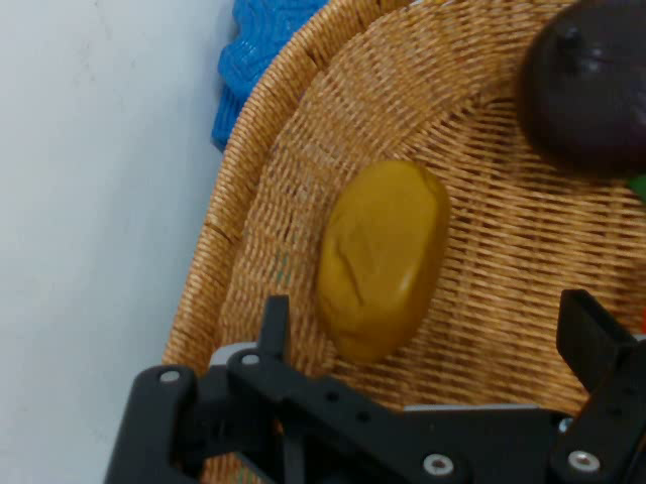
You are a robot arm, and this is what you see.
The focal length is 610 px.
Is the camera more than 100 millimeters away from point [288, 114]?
yes
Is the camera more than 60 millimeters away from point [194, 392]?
yes
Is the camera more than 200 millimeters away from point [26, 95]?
yes
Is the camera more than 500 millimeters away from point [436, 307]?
no
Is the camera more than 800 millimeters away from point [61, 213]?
no
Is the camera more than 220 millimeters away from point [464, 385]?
yes
